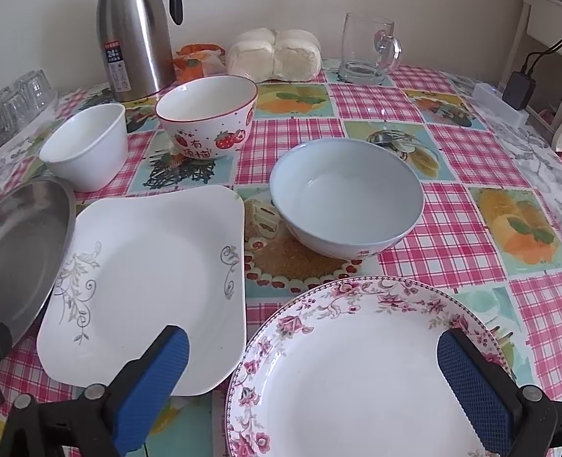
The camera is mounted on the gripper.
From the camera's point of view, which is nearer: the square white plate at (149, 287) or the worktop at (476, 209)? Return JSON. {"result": "square white plate"}
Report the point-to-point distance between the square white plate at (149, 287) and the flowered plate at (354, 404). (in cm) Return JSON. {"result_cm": 17.1}
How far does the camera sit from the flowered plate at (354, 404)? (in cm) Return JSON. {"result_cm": 16.0}
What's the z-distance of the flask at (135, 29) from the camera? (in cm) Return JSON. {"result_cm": 36.1}
